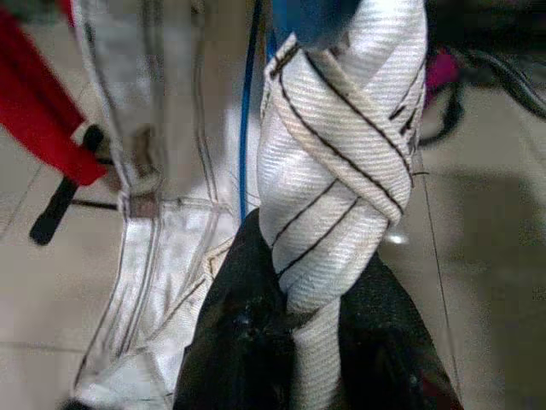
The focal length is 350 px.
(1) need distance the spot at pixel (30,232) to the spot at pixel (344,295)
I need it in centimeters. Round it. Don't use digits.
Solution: One hundred six centimetres.
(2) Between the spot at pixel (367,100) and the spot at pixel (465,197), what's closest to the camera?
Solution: The spot at pixel (367,100).
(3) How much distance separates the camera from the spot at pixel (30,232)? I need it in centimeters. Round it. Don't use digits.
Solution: Ninety centimetres.
